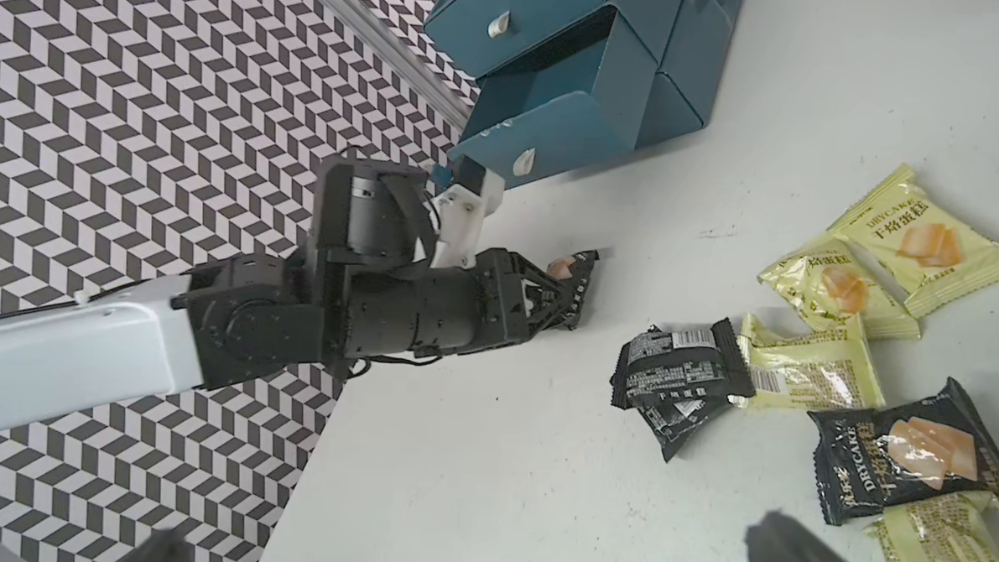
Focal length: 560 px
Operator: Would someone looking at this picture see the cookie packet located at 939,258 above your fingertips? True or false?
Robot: True.
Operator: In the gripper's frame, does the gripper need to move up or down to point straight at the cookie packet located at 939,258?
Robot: Go down.
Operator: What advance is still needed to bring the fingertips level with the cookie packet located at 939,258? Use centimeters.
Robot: Around 19.3 centimeters to go.
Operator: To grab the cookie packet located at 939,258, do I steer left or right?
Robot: From what I can see, right.
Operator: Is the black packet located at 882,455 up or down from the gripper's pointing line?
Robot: Shift down.
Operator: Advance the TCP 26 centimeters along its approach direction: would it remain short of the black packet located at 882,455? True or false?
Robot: False.
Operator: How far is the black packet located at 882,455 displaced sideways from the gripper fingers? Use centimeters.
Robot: 20.4 centimeters right, approximately.
